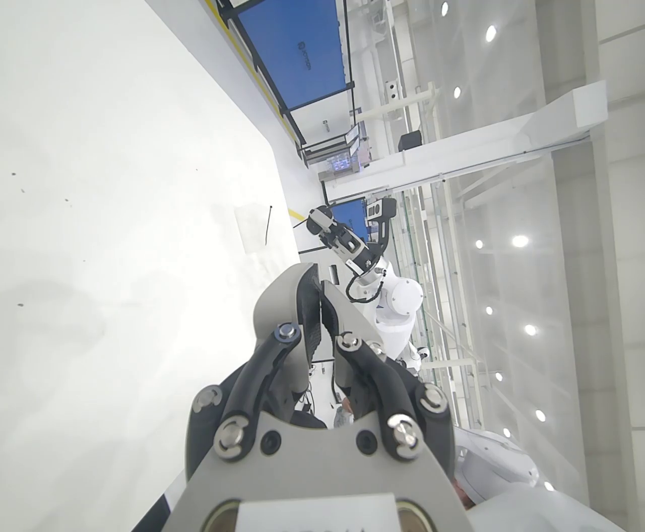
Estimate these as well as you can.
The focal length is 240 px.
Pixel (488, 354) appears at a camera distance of 3.969 meters.
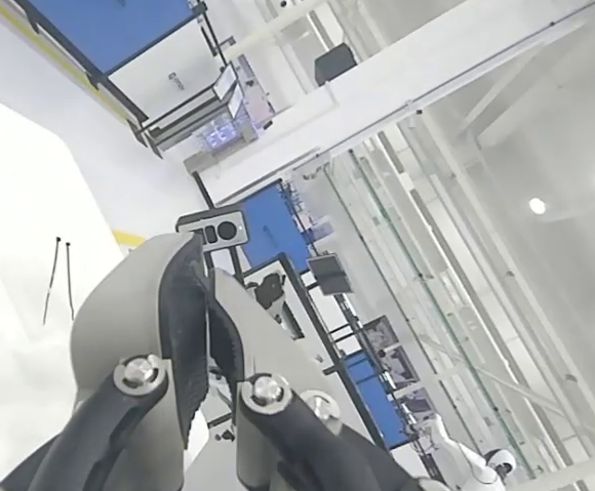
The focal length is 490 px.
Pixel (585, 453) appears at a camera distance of 4.549 meters.
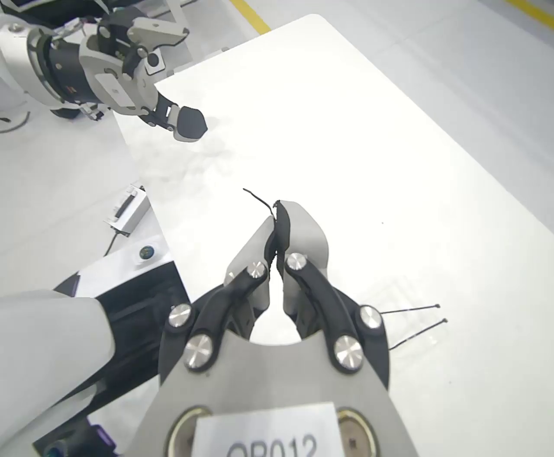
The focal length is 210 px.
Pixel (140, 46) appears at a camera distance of 0.190 meters.
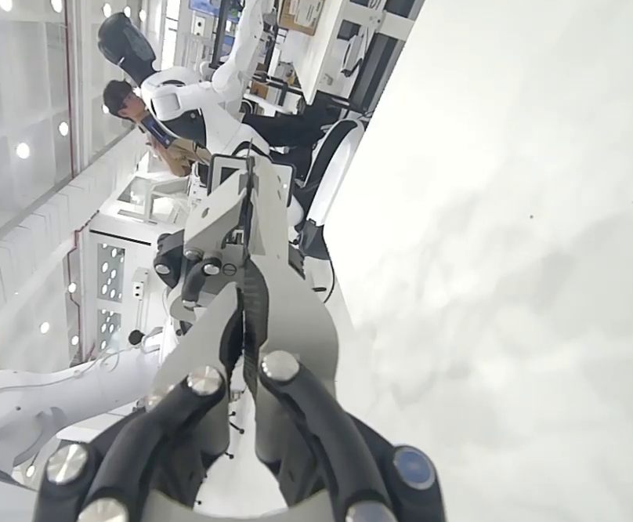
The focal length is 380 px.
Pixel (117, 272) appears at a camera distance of 5.126 meters.
